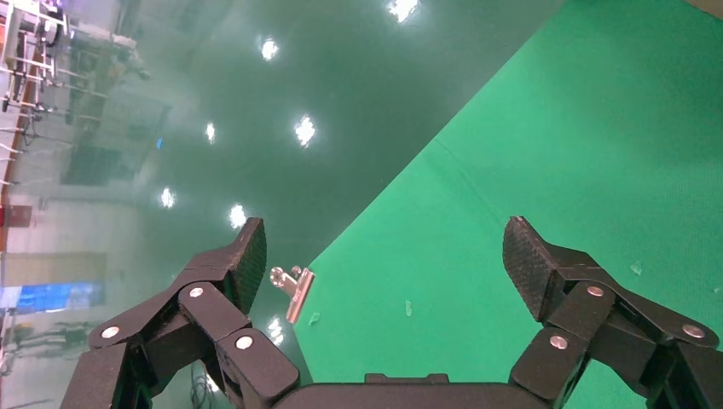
(1) closer to camera: the point at (242, 360) or the point at (434, 111)? Reply in plain English.
Solution: In the depth comparison of the point at (242, 360) and the point at (434, 111), the closer one is the point at (242, 360).
(2) Taking depth into account, what's the distance between the point at (701, 204) and the point at (489, 21)? No need to be exact. Reply in plain English.
Solution: In the real scene, the point at (701, 204) and the point at (489, 21) are separated by 22 centimeters, point to point.
(3) What is the depth value of the point at (360, 202)? No need to be exact. Reply in plain English.
Solution: The estimated depth of the point at (360, 202) from the camera is 44 centimeters.
(4) How far back from the lens is the point at (701, 204)? No need to be exact. Reply in plain English.
Solution: The estimated depth of the point at (701, 204) from the camera is 23 centimeters.
(5) Which object, the point at (489, 21) or the point at (550, 363), has more distance to the camera? Reply in plain English.
Solution: Comparing the point at (489, 21) with the point at (550, 363), the object at greater depth is the point at (489, 21).
(6) how far away is the point at (274, 311) from the camera in this shot
No need to be exact. Reply in plain English.
Solution: In camera coordinates, the point at (274, 311) has a depth of 51 centimeters.
